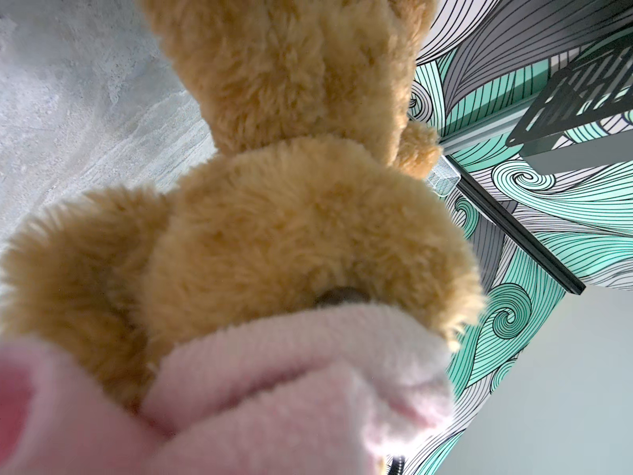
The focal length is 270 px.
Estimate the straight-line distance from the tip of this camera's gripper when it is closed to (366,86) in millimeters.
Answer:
112

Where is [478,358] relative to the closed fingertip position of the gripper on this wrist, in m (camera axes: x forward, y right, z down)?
(0.697, 0.457, 0.262)

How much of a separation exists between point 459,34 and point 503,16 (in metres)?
0.065

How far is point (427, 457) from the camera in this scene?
78.1cm

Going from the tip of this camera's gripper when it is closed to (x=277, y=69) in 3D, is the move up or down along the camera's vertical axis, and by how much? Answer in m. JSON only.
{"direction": "up", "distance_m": 0.110}

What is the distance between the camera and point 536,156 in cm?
36.0

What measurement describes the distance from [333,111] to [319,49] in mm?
20

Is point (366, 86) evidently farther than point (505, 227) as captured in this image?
No

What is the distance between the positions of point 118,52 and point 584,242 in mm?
900

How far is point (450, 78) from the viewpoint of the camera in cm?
54.1

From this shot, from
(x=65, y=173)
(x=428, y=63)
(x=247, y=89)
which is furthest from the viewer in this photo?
(x=428, y=63)

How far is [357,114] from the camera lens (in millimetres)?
108

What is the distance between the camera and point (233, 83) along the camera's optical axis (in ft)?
0.320

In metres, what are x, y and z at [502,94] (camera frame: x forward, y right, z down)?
(0.505, 0.317, -0.229)

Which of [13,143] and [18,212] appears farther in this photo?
[18,212]

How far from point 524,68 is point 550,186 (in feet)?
0.854

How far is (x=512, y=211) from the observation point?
73.5cm

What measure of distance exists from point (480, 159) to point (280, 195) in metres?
0.705

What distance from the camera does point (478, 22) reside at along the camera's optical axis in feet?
1.431

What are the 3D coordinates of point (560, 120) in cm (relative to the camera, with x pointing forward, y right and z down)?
(33.1, 26.6, -12.1)

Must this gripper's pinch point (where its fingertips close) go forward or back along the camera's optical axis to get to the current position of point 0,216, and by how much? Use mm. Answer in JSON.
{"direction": "forward", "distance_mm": 60}

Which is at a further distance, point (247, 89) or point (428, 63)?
point (428, 63)

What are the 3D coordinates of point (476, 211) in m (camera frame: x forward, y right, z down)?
(0.759, 0.417, -0.062)

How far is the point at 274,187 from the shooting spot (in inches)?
3.48

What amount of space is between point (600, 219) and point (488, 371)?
441 millimetres

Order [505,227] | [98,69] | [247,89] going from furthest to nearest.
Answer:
[505,227] > [98,69] > [247,89]

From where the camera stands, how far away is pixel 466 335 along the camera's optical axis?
77.6 cm
